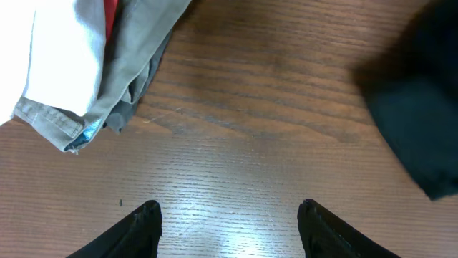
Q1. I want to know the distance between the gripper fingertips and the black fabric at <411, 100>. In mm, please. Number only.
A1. 232

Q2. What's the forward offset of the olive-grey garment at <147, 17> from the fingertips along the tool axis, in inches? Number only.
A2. 4.1

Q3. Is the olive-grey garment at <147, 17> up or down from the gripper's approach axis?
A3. up

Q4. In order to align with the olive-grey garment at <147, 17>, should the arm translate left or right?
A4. left

